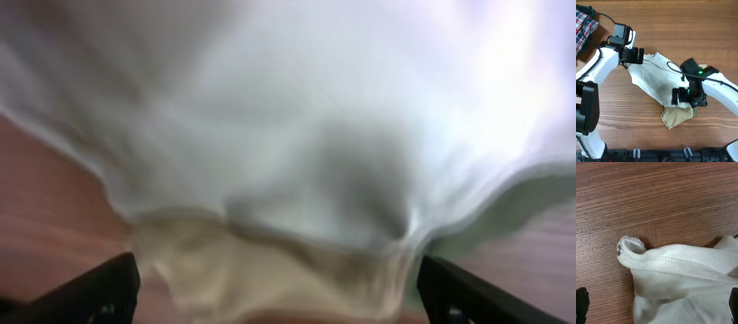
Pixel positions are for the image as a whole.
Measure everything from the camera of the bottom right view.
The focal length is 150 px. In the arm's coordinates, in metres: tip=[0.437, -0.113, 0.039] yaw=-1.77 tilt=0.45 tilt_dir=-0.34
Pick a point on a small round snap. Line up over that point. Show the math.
Small round snap: at (619, 249)
Going straight down, the gripper lands at: (656, 278)
Offset right in the picture ≈ -0.033 m
Offset up in the picture ≈ 0.027 m
Picture right, in the arm's axes = (cos(yaw), sin(yaw)) = (cos(-1.77), sin(-1.77)) = (-0.198, -0.980)
Picture up, in the arm's axes = (-sin(yaw), cos(yaw)) = (0.980, -0.198)
Move = offset right × picture right + offset up × picture up = -0.033 × (-0.198, -0.980) + 0.027 × (0.980, -0.198) = (0.033, 0.027) m
New position = tip + move = (0.437, -0.113) + (0.033, 0.027) = (0.470, -0.086) m
Length of the move = √(0.033² + 0.027²) = 0.043 m
Lined up already (within 0.02 m)? 0.043 ≥ 0.02, so no
